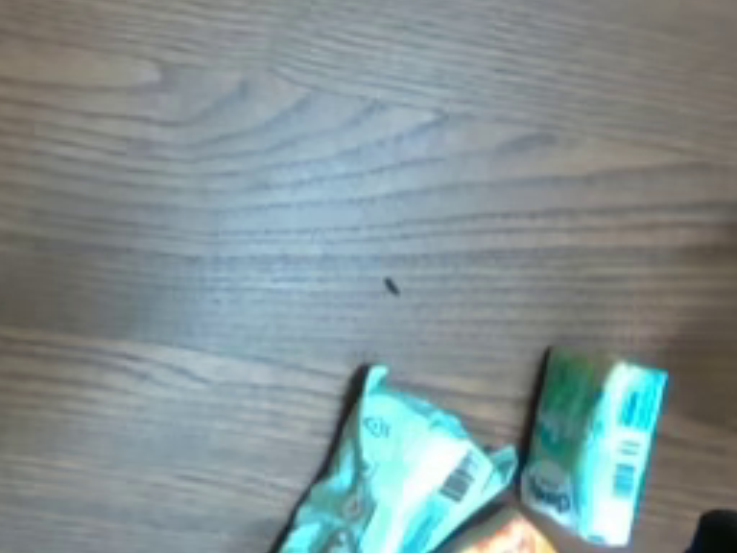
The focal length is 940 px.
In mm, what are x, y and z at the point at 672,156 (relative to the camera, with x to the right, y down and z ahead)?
(141, -58, 468)

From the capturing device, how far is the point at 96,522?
0.40 meters

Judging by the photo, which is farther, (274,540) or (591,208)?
(591,208)

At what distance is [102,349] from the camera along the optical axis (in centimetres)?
39.6

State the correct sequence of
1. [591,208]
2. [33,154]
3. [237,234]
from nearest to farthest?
[33,154] → [237,234] → [591,208]

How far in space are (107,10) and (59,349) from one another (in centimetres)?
14.9

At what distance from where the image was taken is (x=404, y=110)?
16.90 inches

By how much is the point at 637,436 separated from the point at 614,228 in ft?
0.34

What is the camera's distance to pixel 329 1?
0.42 metres

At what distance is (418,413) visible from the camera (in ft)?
1.36

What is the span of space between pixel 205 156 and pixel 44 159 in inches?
2.75

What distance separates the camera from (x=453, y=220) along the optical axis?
438mm

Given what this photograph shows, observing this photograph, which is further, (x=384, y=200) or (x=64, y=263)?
(x=384, y=200)

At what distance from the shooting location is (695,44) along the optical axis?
469 mm

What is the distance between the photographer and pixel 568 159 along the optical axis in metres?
0.45

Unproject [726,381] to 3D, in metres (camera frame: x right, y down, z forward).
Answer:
(0.168, 0.049, 0.481)

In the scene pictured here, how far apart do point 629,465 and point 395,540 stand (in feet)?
0.33

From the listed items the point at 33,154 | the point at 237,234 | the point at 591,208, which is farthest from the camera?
the point at 591,208

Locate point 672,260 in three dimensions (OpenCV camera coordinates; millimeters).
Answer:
(141, -9, 471)

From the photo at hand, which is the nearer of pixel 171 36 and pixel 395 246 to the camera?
pixel 171 36

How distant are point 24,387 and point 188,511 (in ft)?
0.30

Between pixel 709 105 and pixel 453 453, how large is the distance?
0.691 feet

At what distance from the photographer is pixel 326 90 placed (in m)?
0.42
